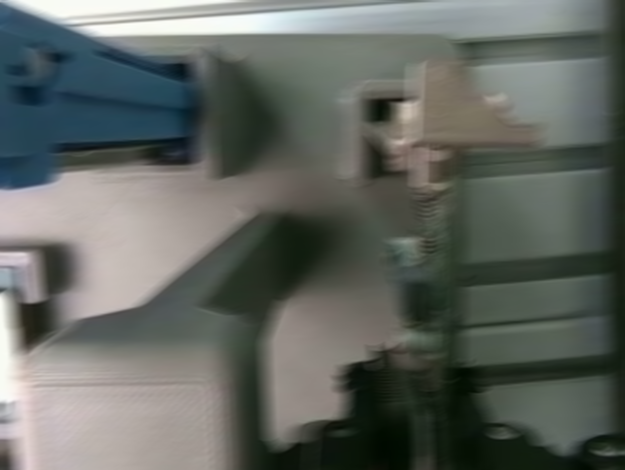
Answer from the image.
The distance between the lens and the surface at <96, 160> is 4.9 in.
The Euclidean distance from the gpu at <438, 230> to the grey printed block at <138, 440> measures 3.4 in.
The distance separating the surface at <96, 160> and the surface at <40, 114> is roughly 1.6 in.
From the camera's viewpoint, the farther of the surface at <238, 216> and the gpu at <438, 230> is the surface at <238, 216>.
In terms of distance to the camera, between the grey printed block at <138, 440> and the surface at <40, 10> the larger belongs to the surface at <40, 10>.
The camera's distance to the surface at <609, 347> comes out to 8.1 in.
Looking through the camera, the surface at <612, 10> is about 7.0 in away.
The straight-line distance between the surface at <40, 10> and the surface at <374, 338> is 6.4 in.
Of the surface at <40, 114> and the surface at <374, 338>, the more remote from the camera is the surface at <374, 338>.
